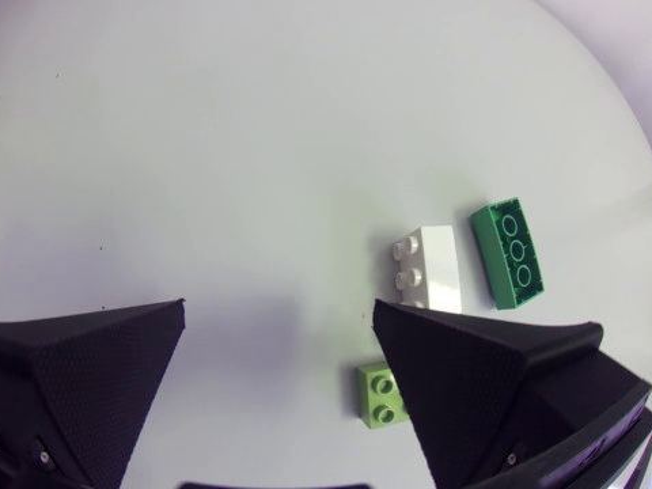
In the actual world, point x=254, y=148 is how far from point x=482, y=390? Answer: 6.5 inches.
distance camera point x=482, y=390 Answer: 2.4 inches.
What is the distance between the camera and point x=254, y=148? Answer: 6.8 inches.
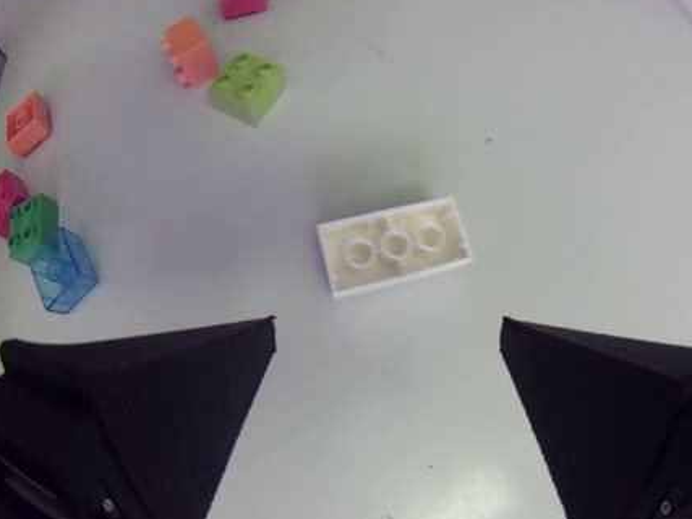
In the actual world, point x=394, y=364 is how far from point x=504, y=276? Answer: 2.9 inches.
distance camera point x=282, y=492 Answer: 6.0 inches.
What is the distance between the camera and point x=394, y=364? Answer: 6.7 inches.
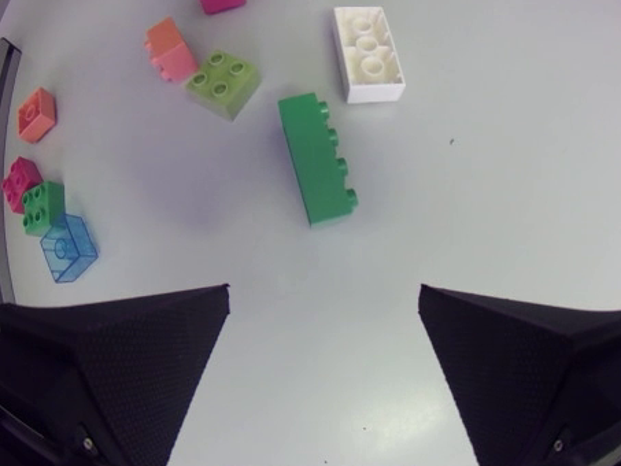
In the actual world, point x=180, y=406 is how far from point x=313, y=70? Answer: 7.3 inches.
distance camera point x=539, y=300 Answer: 6.4 inches.
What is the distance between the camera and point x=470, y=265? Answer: 6.5 inches.
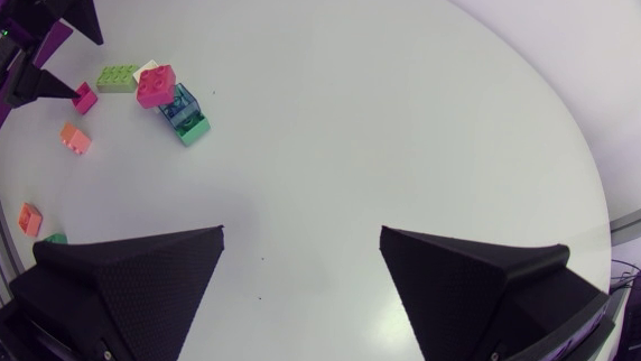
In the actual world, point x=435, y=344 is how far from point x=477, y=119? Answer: 12.8 inches.
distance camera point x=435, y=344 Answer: 2.7 inches.
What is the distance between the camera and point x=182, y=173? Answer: 8.6 inches.
